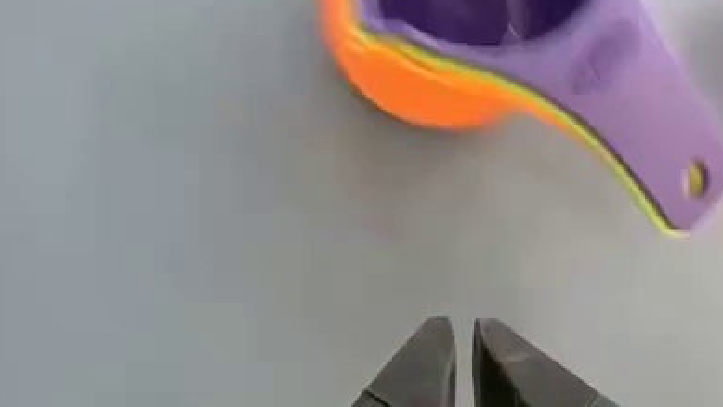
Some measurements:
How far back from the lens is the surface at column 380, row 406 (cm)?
approx. 7.0cm
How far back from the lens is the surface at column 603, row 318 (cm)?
approx. 19.5cm
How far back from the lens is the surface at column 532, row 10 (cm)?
approx. 18.3cm
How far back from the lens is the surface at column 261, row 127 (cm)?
approx. 20.4cm
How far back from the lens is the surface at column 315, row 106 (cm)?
approx. 20.6cm
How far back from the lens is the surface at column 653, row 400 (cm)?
approx. 18.9cm
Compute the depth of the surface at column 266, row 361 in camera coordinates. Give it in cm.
approx. 18.6cm
